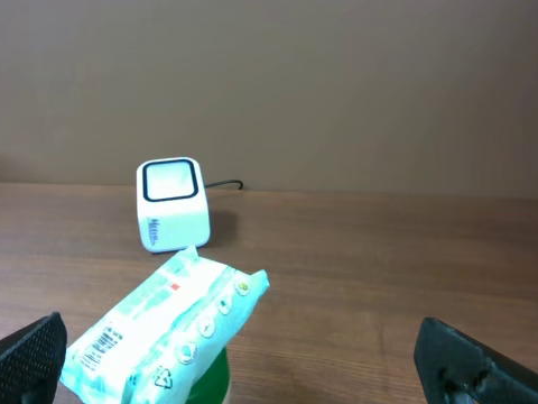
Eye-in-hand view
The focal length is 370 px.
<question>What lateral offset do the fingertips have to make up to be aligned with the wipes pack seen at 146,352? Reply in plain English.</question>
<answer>Estimate: 49mm to the left.</answer>
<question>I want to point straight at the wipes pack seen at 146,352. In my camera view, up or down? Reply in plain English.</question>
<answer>Down from the camera's view.</answer>
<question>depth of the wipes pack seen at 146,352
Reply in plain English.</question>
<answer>The wipes pack seen at 146,352 sits about 185mm away.</answer>
